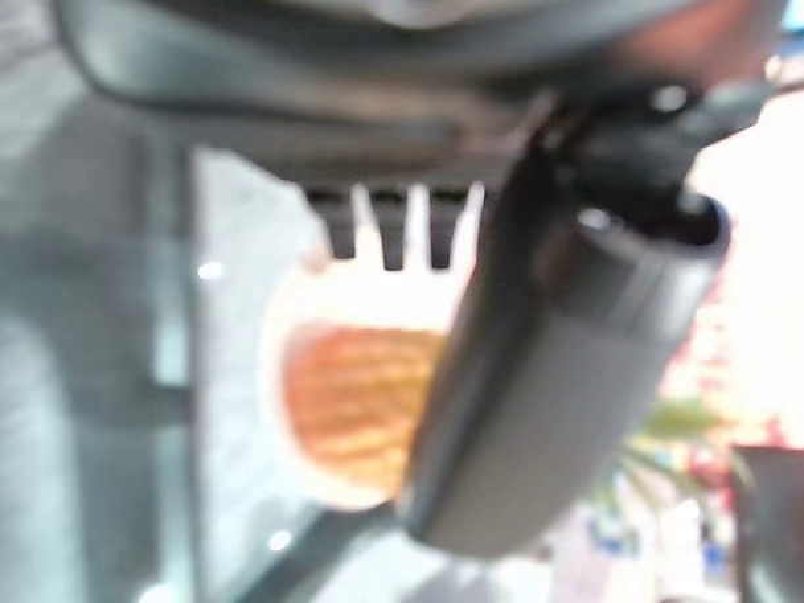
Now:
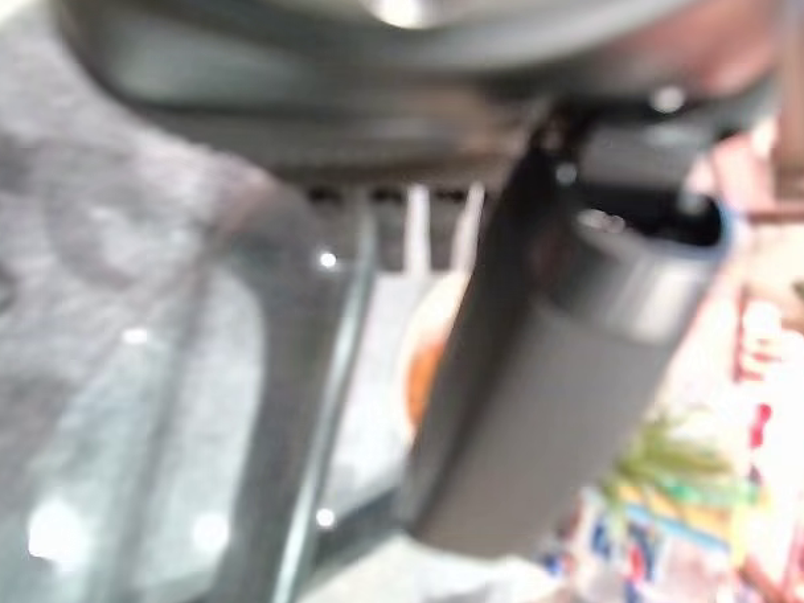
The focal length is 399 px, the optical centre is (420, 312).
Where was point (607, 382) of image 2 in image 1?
on the gripper
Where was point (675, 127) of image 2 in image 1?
on the gripper
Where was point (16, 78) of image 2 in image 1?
out of view
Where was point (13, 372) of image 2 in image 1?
out of view
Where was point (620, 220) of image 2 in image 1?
on the gripper
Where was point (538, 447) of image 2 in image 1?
on the gripper
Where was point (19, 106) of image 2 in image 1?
out of view
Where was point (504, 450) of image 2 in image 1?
on the gripper
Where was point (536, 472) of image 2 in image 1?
on the gripper
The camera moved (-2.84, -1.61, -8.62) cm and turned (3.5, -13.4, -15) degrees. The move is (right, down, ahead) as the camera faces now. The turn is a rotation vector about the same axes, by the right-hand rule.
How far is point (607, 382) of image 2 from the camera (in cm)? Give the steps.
In image 1: it moves with the camera, so can't triangulate
Depth by eye ≈ 6.2 cm
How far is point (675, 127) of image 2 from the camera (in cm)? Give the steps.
In image 1: it moves with the camera, so can't triangulate
Depth by eye ≈ 4.9 cm
